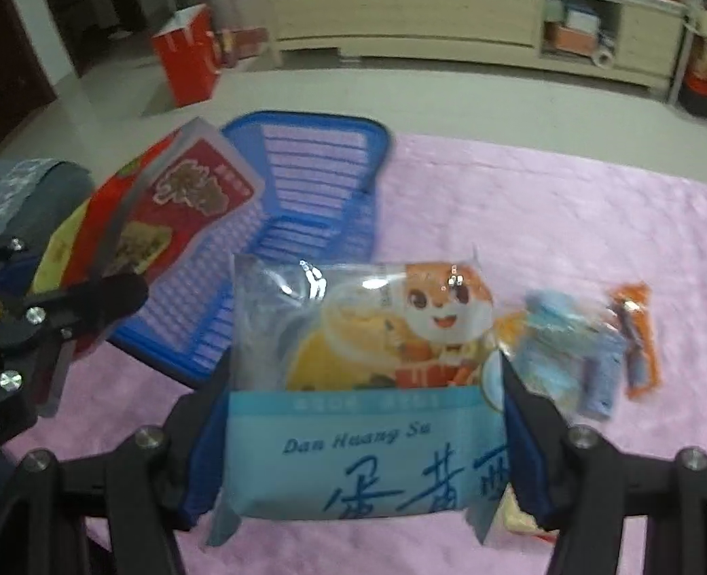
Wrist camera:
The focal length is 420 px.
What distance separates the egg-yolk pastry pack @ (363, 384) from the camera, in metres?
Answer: ~0.093m
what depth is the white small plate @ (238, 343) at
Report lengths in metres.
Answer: There isn't a white small plate in this view.
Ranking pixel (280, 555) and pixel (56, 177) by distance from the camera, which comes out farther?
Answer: pixel (56, 177)
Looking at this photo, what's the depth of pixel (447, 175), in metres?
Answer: ~0.469m
